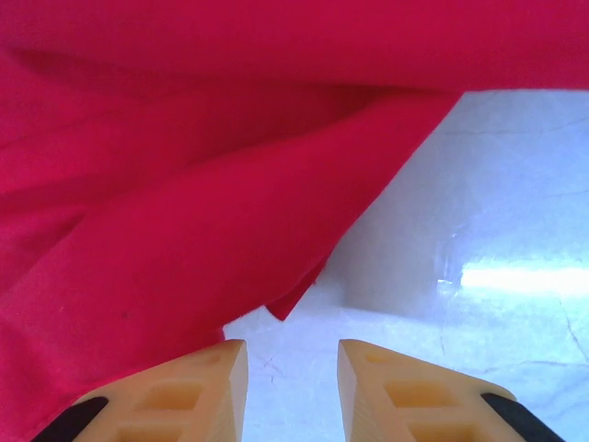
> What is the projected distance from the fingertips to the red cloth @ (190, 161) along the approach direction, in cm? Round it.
3cm.
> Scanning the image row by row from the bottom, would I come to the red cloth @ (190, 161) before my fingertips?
No.
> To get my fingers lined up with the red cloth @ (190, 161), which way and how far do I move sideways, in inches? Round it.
1in left.
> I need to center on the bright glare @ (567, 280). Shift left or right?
Right.
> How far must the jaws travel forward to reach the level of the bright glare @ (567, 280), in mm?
7mm.
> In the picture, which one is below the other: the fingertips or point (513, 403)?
Point (513, 403).
